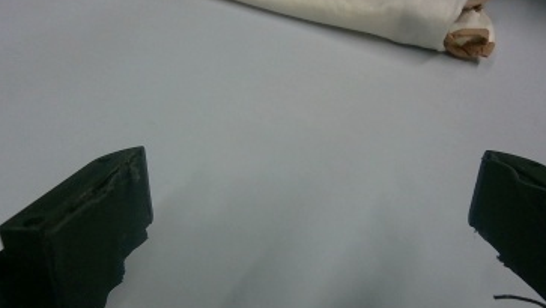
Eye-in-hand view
How far does the camera sit from the spot at (x=367, y=53) in m? Leave out the unit.
Answer:
0.234
How far does the camera sit from the spot at (x=208, y=290) in m? Leave out the unit.
Answer:
0.128
How far does the camera sit from the spot at (x=360, y=227) in m? Leave out the unit.
Answer:
0.146
How far does the camera sit from the spot at (x=151, y=181) in m? Leave out the unit.
Answer:
0.161
How far does the camera sit from the spot at (x=339, y=104) in m? Leave out the unit.
Answer:
0.198
How far does the camera sit from the spot at (x=361, y=302) in m? Leave out the unit.
Answer:
0.125
Estimate how far from the lens the spot at (x=465, y=89) is. (Unit: m) Leave out the unit.
Answer:
0.210
What's the 3D distance the spot at (x=361, y=302) to the spot at (x=151, y=181) in m? Leave out the unit.
Answer:
0.109
